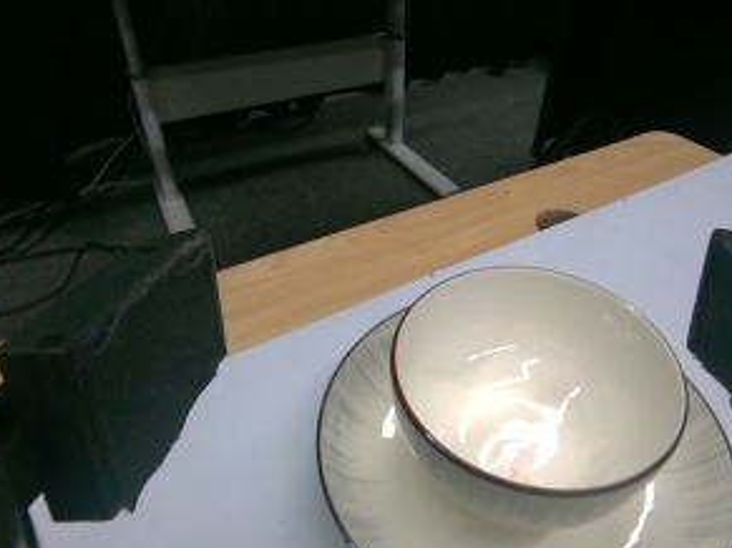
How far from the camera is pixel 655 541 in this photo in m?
0.213

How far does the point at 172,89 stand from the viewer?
1.553m

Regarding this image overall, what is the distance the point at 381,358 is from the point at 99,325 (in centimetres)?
22.4

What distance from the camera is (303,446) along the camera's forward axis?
0.269 metres

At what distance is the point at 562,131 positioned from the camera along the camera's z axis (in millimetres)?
1385

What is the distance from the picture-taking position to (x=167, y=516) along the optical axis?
0.805 feet

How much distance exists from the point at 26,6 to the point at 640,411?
156.7 cm

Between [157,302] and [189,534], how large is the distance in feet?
0.652

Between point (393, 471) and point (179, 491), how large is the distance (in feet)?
0.317

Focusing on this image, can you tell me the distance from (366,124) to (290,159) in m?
0.394

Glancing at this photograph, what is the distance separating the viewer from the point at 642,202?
436mm

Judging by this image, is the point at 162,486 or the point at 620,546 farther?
the point at 162,486

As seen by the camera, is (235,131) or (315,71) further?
(235,131)

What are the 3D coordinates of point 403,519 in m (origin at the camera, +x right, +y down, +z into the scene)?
(0.016, 0.104, 0.229)

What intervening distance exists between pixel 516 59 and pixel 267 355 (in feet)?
8.159

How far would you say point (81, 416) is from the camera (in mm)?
64

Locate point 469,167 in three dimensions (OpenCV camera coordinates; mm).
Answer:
(349, -359, 1815)

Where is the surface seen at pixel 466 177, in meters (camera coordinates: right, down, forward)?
(0.331, -0.316, 1.766)

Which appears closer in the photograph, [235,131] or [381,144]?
[381,144]

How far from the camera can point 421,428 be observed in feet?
0.616

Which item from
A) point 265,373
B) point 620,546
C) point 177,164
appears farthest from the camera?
point 177,164

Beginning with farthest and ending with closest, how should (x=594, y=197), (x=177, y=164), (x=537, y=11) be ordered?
(x=537, y=11) → (x=177, y=164) → (x=594, y=197)

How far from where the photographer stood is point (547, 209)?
46.3 centimetres
